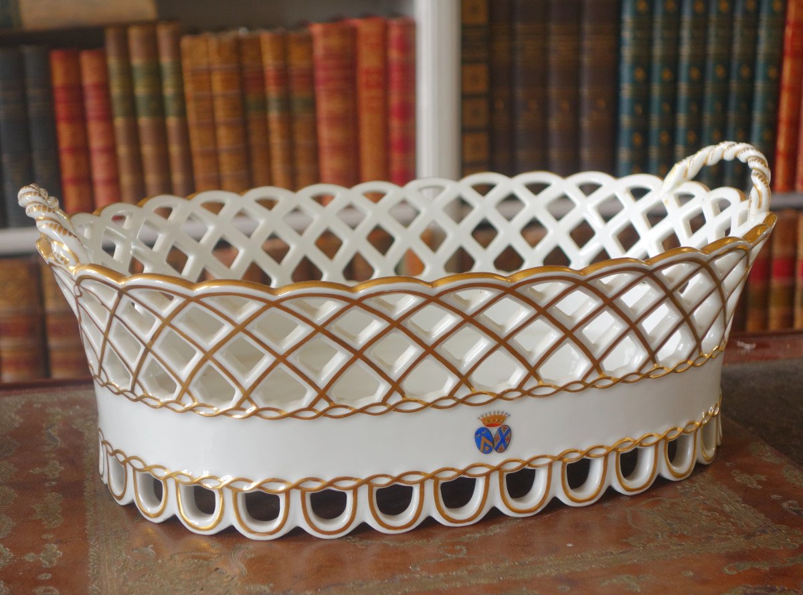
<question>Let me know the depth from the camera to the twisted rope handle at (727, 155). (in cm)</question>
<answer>57.7 cm</answer>
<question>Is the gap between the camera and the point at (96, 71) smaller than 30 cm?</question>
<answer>No</answer>
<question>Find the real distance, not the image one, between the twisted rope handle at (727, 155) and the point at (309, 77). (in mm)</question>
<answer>254 mm</answer>
